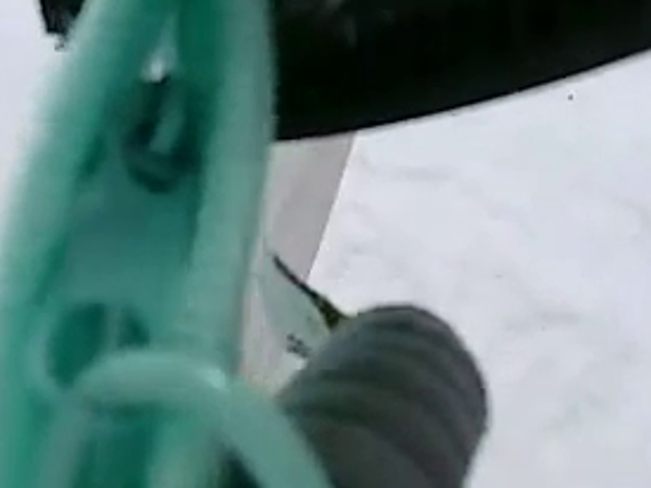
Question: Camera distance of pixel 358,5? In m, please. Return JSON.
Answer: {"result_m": 0.092}

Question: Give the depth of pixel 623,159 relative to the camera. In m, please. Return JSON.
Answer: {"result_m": 0.320}

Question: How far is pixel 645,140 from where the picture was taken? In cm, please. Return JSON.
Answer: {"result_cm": 32.3}

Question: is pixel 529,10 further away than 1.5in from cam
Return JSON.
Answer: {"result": true}

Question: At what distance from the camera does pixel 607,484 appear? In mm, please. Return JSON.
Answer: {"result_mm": 257}

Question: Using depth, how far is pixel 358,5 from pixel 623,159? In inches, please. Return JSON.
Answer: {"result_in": 9.5}

